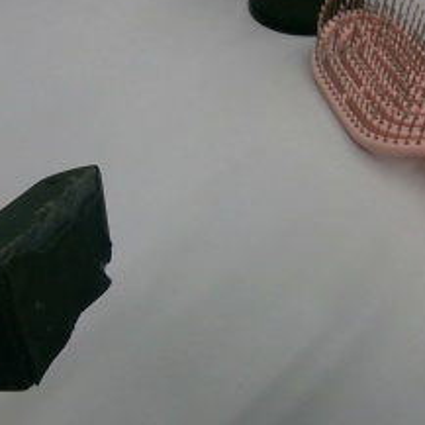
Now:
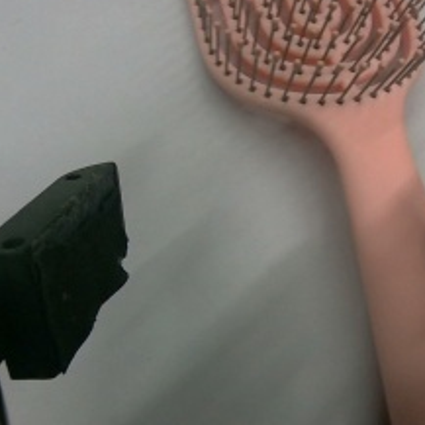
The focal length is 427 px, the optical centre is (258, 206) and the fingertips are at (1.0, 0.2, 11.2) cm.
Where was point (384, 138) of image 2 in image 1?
out of view
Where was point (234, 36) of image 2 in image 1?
[368, 116]
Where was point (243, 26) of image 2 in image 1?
[372, 111]
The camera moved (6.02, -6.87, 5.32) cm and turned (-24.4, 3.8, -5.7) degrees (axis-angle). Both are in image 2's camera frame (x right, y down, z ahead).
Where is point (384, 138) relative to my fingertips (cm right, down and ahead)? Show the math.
Same point in image 1: out of view, so can't triangulate
Depth ≈ 11.8 cm
Right of the camera = (x − centre x) × depth / focal length = (384 − 258) × 11.8 / 427 = 3.5 cm
Down from the camera = (y − centre y) × depth / focal length = (138 − 206) × 11.8 / 427 = -1.9 cm
From the fingertips = (right, down, depth) − fingertips = (3.5, -1.9, 11.8) − (1.0, 0.2, 11.2) = (2.5, -2.1, 0.6) cm
Would closing now pinch that exact spot? maybe
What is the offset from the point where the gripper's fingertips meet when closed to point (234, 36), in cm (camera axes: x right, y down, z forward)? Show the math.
Same point in image 1: (368, 116)
Lens distortion: small
Without the rotation = (368, 116) rotated by (24.4, -3.8, 5.7) degrees = (377, -90)
Parallax in x = 377 − 234 = 143 px
Pixels from centre = 377 − 258 = 119 px
Depth = (focal length × move right − pixels from centre × move ahead) / parallax = (427 × 6.02 − 119 × 5.32) / 143 = (2570.54 − 633.08) / 143 = 1937.46 / 143 = 13.5 cm
Right of the camera = (x − centre x) × depth / focal length = (234 − 258) × 13.5 / 427 = -0.8 cm
Down from the camera = (y − centre y) × depth / focal length = (36 − 206) × 13.5 / 427 = -5.4 cm
From the fingertips = (right, down, depth) − fingertips = (-0.8, -5.4, 13.5) − (1.0, 0.2, 11.2) = (-1.8, -5.6, 2.3) cm
Would closing now pinch that exact spot? no
